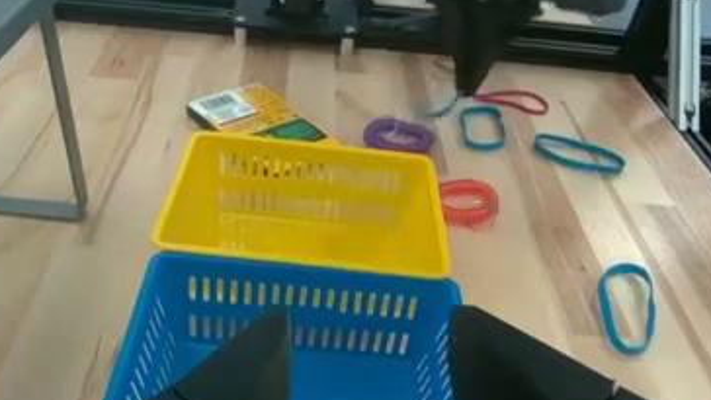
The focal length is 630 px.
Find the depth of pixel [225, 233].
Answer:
40.8 cm
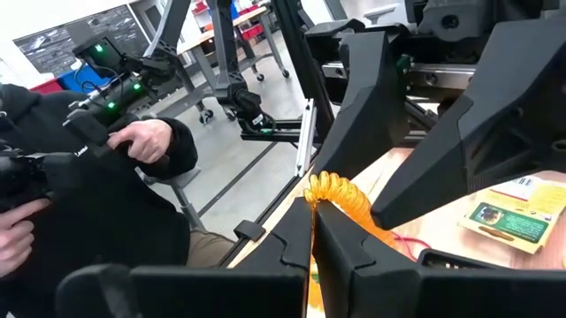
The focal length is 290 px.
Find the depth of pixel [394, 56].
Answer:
13.9 cm
